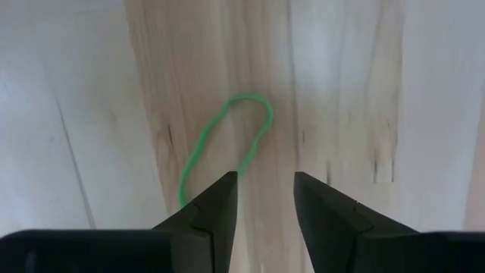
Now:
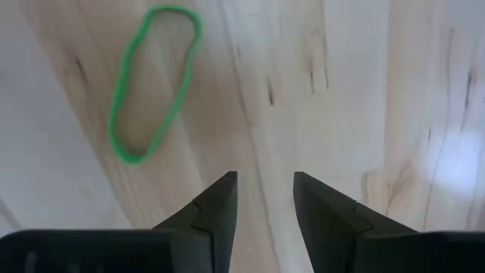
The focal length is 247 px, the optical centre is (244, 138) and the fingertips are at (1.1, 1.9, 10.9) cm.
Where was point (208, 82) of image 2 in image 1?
[270, 159]
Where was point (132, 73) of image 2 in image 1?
[207, 144]
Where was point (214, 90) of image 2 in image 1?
[274, 166]
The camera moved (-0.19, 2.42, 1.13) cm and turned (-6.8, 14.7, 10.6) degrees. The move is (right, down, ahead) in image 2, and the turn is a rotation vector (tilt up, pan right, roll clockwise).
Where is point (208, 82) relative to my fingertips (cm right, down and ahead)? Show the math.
Match in image 1: (270, 159)
Lens distortion: small
With the camera's turn undone = (270, 159) rotated by (6.8, -14.7, -10.6) degrees = (207, 130)
Shift in y = 130 - 82 = 48 px
Pixels from centre = 130 - 138 = -8 px
Depth = (focal length * move down - pixels from centre * move ahead) / shift = (247 * 2.42 - (-8) * 1.13) / 48 = (597.74 - (-9.04)) / 48 = 606.78 / 48 = 12.6 cm
Right of the camera = (x - centre x) * depth / focal length = (208 - 244) * 12.6 / 247 = -1.8 cm
Down from the camera = (y - centre y) * depth / focal length = (82 - 138) * 12.6 / 247 = -2.9 cm
From the fingertips = (right, down, depth) - fingertips = (-1.8, -2.9, 12.6) - (1.1, 1.9, 10.9) = (-2.9, -4.8, 1.7) cm
Would closing now pinch that exact spot? no
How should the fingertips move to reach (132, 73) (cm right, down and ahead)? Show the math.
Match in image 1: (207, 144)
Lens distortion: small
With the camera's turn undone = (207, 144) rotated by (6.8, -14.7, -10.6) degrees = (137, 127)
Shift in y = 127 - 73 = 54 px
Pixels from centre = 127 - 138 = -11 px
Depth = (focal length * move down - pixels from centre * move ahead) / shift = (247 * 2.42 - (-11) * 1.13) / 54 = (597.74 - (-12.43)) / 54 = 610.17 / 54 = 11.3 cm
Right of the camera = (x - centre x) * depth / focal length = (132 - 244) * 11.3 / 247 = -5.1 cm
Down from the camera = (y - centre y) * depth / focal length = (73 - 138) * 11.3 / 247 = -3.0 cm
From the fingertips = (right, down, depth) - fingertips = (-5.1, -3.0, 11.3) - (1.1, 1.9, 10.9) = (-6.2, -4.9, 0.4) cm
Would closing now pinch that exact spot? no
